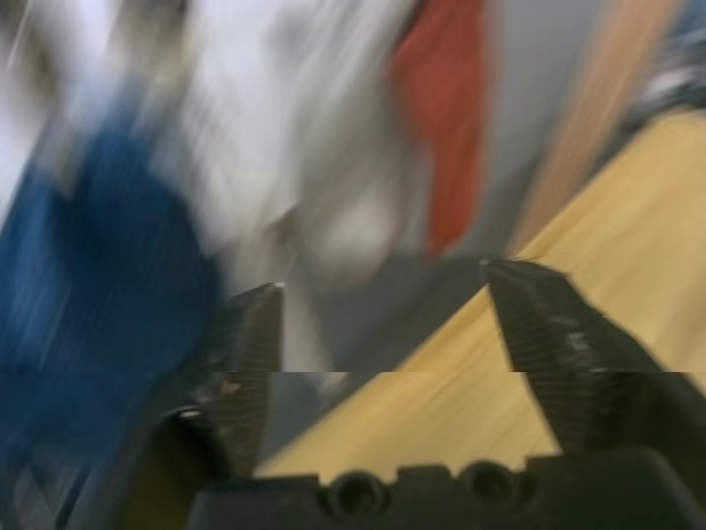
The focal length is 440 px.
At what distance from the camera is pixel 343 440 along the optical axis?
21.4cm

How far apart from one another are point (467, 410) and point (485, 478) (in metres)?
0.184

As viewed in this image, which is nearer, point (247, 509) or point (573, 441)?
point (247, 509)

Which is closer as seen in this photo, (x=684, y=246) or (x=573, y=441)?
(x=573, y=441)

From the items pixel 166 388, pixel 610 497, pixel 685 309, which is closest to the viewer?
pixel 610 497

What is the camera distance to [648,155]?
1.247 feet

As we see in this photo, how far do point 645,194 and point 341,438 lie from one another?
0.998ft

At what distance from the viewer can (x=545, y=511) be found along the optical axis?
5.0 centimetres

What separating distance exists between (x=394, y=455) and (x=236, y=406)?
0.159 meters

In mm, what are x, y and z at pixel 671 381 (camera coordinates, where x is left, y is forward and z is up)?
(-49, 67, -19)

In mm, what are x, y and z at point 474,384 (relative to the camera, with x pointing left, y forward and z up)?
(-65, 237, -68)

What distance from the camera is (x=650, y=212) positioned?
1.072ft

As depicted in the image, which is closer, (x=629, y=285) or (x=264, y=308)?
(x=264, y=308)

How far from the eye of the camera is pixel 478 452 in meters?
0.213

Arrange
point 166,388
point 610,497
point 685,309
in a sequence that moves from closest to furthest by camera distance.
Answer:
point 610,497
point 166,388
point 685,309

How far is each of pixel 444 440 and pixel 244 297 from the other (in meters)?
0.162

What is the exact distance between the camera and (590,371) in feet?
0.229

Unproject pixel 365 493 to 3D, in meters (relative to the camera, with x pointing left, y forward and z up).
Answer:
(-0.001, 0.056, -0.030)

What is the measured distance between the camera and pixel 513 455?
215 mm

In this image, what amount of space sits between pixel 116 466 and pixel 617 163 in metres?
0.421

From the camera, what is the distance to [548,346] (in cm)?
7.9

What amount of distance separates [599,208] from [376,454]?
251 millimetres

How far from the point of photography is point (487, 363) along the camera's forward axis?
245 millimetres
